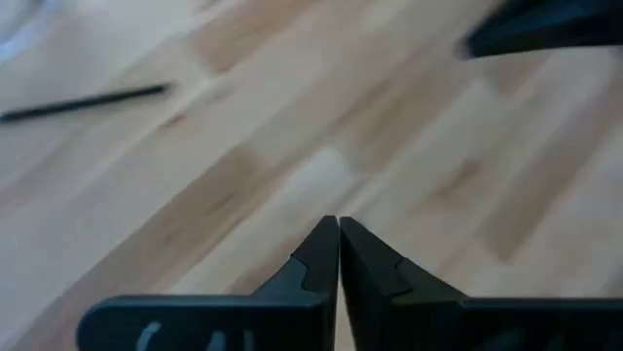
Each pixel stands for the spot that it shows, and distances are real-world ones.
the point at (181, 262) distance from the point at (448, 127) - 228 millimeters
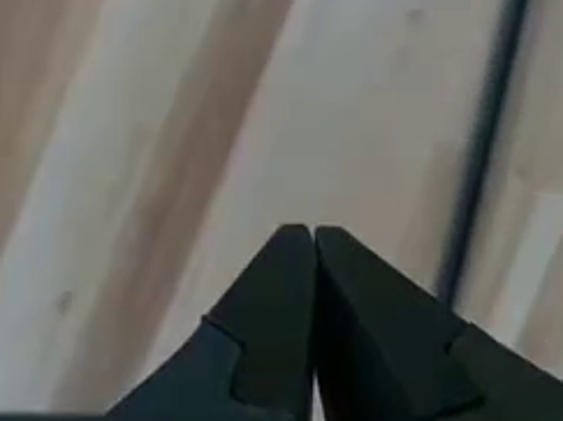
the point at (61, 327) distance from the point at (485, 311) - 109 millimeters
